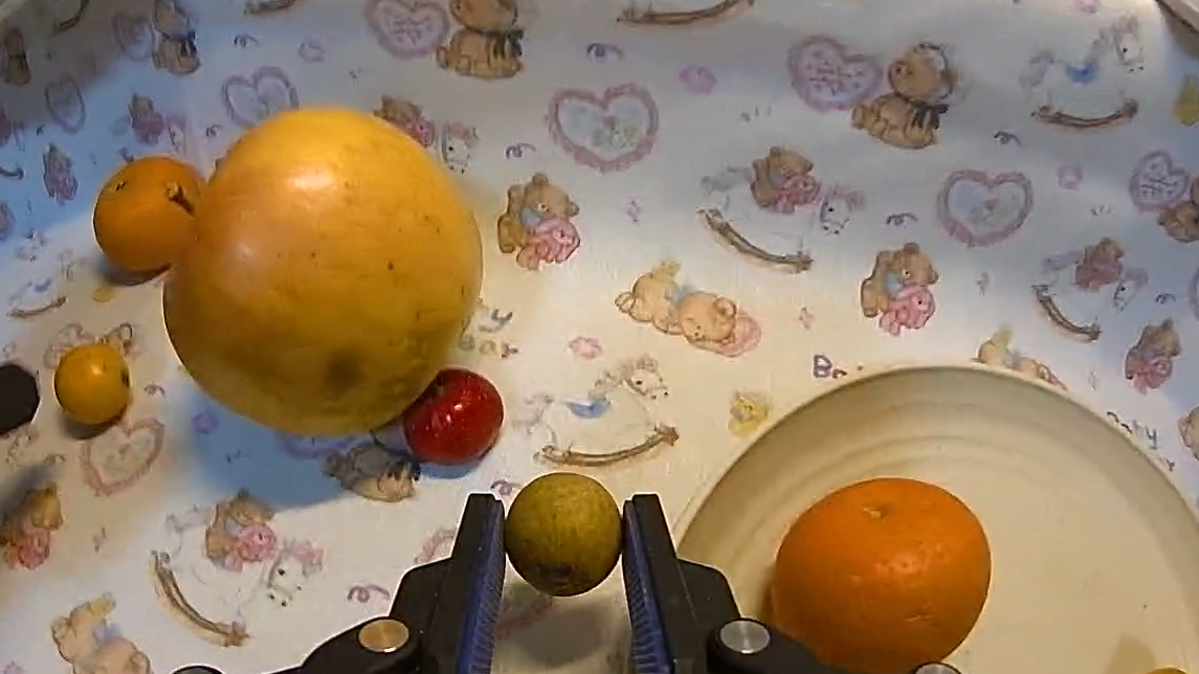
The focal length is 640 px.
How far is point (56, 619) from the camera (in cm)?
13.5
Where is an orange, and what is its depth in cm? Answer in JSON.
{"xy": [885, 569], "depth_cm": 11.0}
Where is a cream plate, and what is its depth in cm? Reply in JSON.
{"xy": [1071, 589], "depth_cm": 13.6}
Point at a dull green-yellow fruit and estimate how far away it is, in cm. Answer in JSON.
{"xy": [564, 518], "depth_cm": 11.3}
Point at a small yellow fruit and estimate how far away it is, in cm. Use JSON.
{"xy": [93, 385], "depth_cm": 17.1}
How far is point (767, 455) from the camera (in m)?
0.15
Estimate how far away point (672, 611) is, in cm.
8.3
